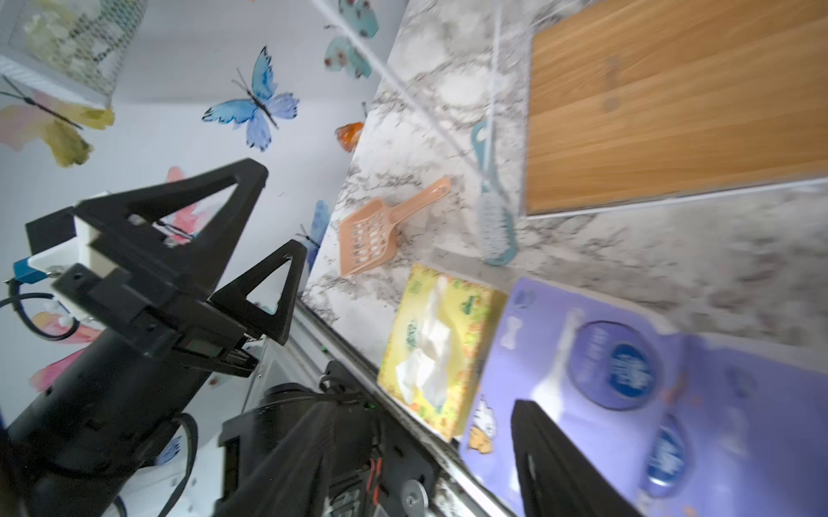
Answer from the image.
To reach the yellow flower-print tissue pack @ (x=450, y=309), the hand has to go right.
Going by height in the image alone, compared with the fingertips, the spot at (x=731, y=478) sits lower.
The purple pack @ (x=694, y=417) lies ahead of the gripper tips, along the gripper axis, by 4.3 centimeters.
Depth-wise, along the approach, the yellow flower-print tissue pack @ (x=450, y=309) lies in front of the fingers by 14.8 centimeters.
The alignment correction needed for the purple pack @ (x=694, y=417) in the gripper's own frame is 15.1 centimeters right and 5.5 centimeters down.
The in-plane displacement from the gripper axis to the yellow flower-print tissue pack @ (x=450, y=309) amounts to 2.8 centimeters right and 6.6 centimeters down.
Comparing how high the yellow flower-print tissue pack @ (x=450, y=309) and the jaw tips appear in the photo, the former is higher.
